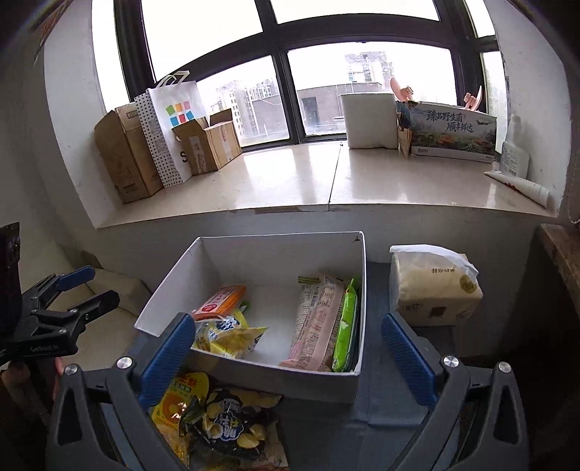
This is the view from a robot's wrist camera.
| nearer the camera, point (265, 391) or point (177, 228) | Point (265, 391). |
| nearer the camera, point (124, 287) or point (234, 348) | Point (234, 348). |
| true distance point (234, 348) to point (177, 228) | 35.9 centimeters. |
